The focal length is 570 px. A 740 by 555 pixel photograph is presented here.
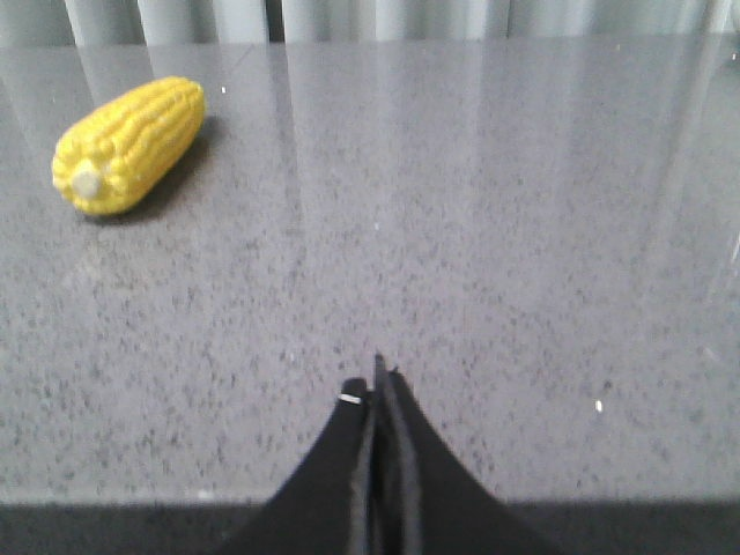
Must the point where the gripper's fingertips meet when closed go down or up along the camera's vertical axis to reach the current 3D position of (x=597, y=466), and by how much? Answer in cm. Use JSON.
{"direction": "down", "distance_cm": 3.0}

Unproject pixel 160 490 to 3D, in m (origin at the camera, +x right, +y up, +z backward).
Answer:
(-0.062, -0.068, -0.172)

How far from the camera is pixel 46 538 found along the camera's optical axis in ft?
0.57

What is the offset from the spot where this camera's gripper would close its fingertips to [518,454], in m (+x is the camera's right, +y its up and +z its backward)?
(0.045, -0.028, -0.063)

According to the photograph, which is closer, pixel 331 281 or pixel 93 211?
pixel 331 281

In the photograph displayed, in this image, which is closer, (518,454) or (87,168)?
(518,454)

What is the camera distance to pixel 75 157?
0.29 meters

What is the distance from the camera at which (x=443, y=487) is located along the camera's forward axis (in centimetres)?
7.4

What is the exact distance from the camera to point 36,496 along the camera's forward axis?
0.563ft

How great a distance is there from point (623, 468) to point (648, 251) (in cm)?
13.8

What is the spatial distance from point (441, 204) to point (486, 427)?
0.17 meters

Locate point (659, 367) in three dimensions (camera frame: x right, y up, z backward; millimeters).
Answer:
(108, -38, -211)

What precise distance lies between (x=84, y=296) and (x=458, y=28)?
59.7 centimetres

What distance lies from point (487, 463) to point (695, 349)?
3.99 inches

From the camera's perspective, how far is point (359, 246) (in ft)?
0.95

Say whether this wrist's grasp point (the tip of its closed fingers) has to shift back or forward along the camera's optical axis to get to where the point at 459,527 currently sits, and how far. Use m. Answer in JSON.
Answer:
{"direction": "back", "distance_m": 0.052}

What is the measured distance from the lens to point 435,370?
21.2 cm

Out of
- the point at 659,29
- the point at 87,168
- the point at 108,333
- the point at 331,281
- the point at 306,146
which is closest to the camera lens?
the point at 108,333

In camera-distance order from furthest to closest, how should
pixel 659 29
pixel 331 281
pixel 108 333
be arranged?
pixel 659 29 > pixel 331 281 > pixel 108 333

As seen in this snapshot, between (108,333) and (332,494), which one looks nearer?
(332,494)

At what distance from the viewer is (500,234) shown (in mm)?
297

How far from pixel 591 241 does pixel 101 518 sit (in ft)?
0.80

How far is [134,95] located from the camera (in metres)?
0.35

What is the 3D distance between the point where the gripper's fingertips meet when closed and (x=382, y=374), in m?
0.08

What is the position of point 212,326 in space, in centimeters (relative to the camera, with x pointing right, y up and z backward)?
(-6.4, -2.6, -23.7)

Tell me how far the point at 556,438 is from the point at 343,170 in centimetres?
23.3

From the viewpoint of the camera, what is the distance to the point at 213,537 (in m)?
0.17
